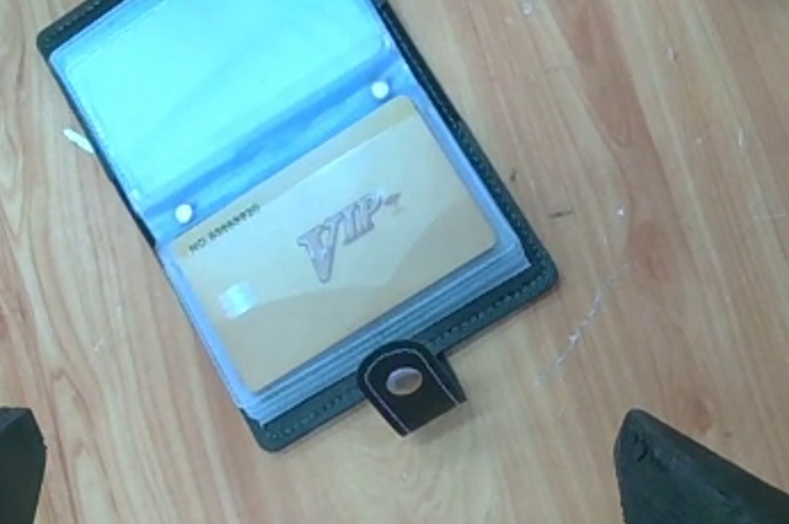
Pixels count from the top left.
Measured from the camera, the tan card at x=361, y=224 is 28.8 centimeters away.
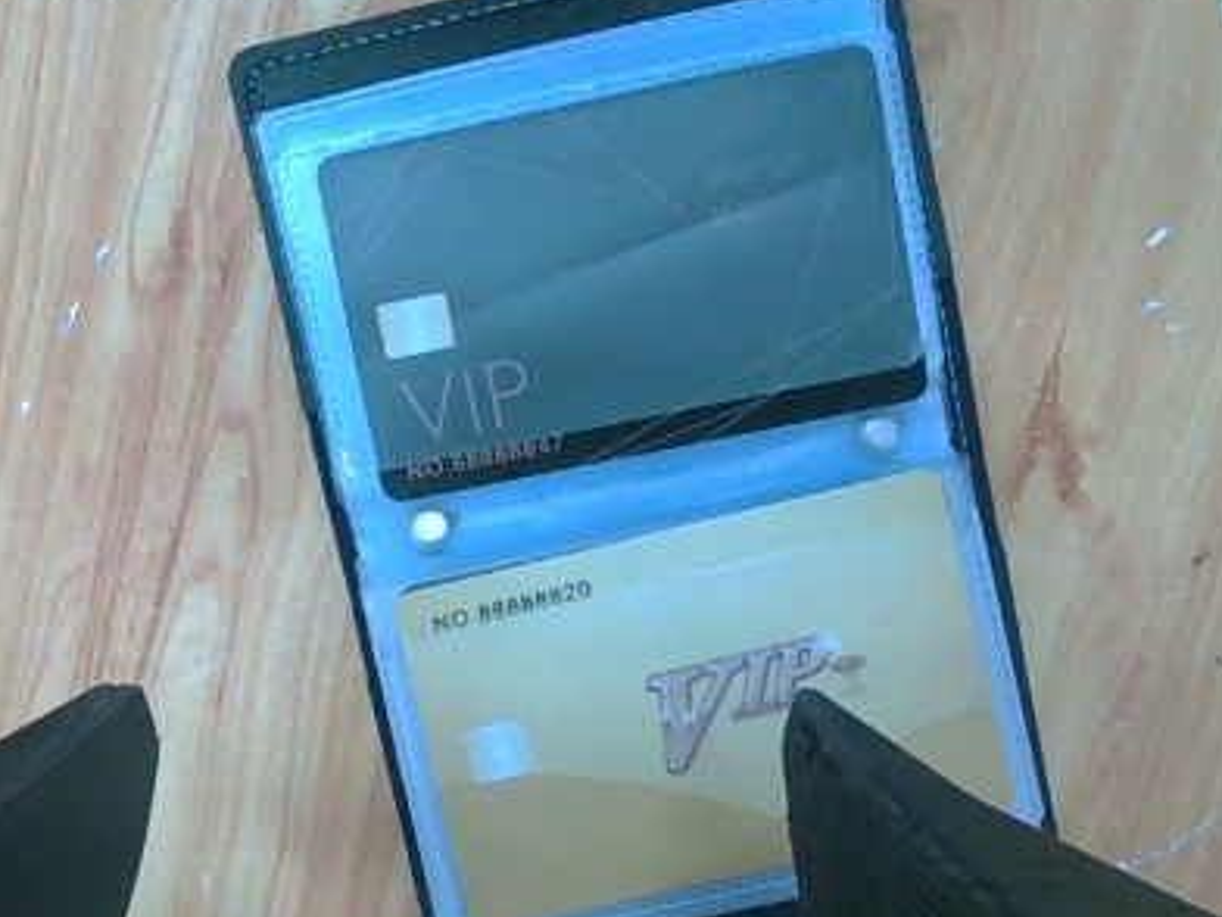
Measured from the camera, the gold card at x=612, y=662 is 20.5 centimeters away.
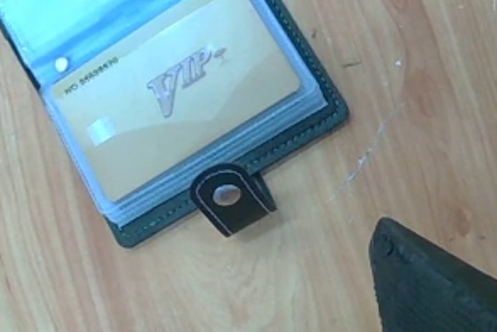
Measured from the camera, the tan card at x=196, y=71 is 27.6 centimeters away.
